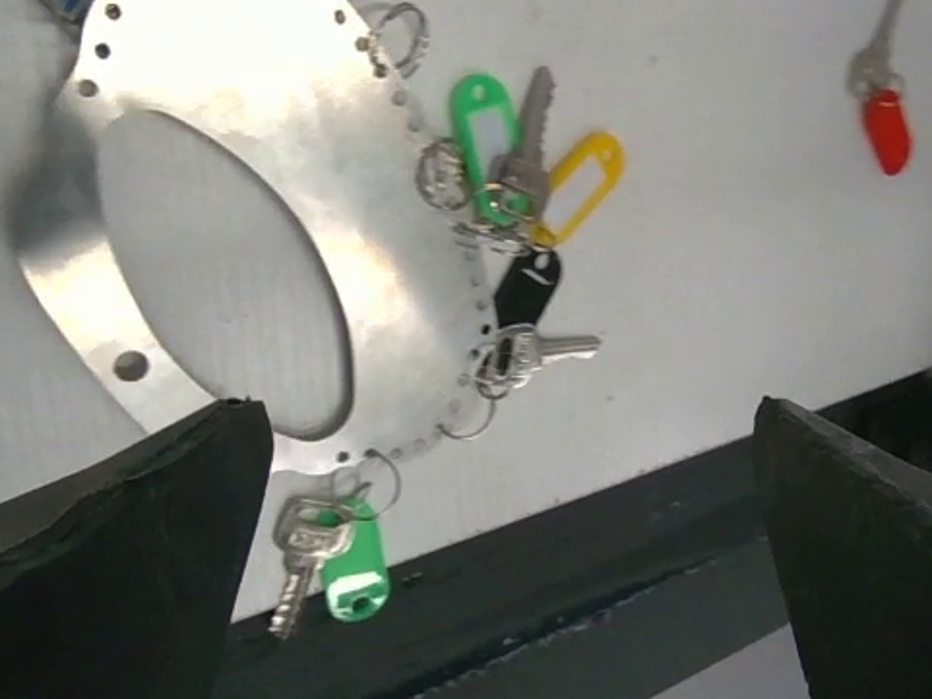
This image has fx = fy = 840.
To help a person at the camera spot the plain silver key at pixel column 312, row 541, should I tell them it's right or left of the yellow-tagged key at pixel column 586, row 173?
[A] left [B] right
[A]
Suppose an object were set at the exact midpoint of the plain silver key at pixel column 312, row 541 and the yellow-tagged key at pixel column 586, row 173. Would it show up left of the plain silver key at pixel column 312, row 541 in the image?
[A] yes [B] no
[B]
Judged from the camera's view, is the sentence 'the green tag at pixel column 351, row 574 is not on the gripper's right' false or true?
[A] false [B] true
[B]
